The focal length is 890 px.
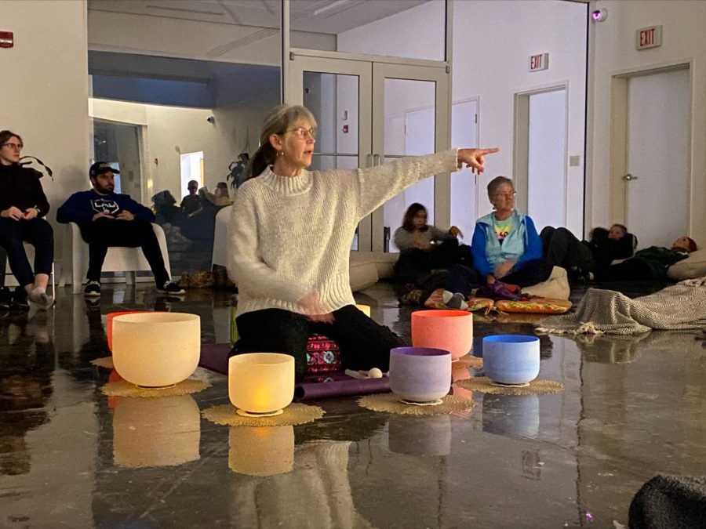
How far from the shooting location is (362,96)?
8.15m

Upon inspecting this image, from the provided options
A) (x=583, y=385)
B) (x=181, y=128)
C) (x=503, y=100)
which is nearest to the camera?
(x=583, y=385)

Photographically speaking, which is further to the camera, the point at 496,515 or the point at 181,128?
the point at 181,128

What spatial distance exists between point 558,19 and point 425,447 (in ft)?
24.4

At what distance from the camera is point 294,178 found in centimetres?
290

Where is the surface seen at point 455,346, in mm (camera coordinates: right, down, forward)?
(361, 291, 3125)

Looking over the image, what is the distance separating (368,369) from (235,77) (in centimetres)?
530

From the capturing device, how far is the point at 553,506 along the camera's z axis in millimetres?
1661

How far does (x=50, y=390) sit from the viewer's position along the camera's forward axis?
278cm

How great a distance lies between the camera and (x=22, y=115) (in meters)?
6.58

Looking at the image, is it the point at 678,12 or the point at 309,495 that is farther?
the point at 678,12

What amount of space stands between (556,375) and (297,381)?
0.90 metres

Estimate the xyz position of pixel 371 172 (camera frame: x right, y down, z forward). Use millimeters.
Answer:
(61, -301, 2910)

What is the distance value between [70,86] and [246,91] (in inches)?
62.5

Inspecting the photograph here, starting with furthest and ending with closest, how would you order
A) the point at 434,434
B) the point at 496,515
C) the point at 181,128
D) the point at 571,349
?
the point at 181,128
the point at 571,349
the point at 434,434
the point at 496,515

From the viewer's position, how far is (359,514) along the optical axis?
1.63 metres

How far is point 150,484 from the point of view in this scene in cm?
180

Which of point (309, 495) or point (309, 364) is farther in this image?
point (309, 364)

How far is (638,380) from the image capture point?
9.62 feet

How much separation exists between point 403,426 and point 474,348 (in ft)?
4.56

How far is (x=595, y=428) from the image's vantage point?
2.26m

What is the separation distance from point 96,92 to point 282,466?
5.78m

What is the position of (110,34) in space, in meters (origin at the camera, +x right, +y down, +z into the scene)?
(-1.96, -1.87, 7.19)
